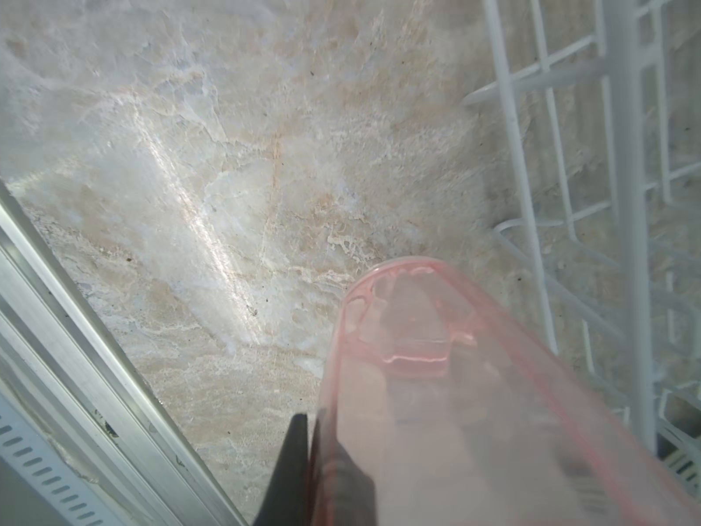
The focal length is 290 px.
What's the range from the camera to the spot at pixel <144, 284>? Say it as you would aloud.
eighteen centimetres

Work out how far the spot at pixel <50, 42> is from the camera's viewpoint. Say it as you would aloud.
thirteen centimetres

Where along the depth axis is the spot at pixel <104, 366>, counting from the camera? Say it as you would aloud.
nineteen centimetres

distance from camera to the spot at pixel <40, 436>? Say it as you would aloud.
twenty centimetres

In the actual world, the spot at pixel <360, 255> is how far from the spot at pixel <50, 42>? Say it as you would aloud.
twenty centimetres

